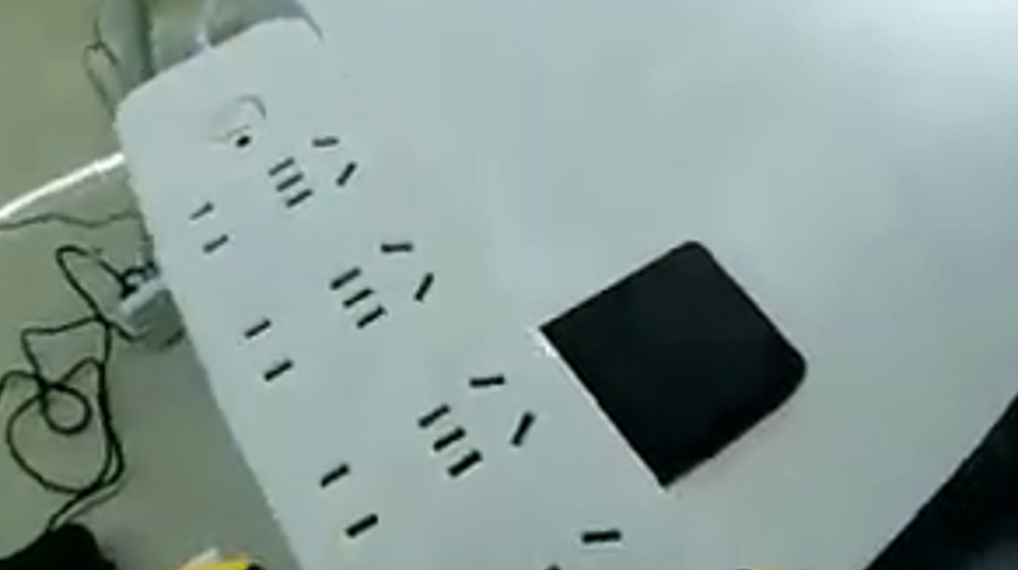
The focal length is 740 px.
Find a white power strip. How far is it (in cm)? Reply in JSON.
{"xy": [400, 449], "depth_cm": 14.9}
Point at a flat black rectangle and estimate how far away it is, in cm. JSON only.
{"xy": [669, 358], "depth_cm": 17.5}
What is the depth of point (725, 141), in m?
0.22
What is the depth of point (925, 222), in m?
0.20
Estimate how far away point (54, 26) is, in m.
1.49
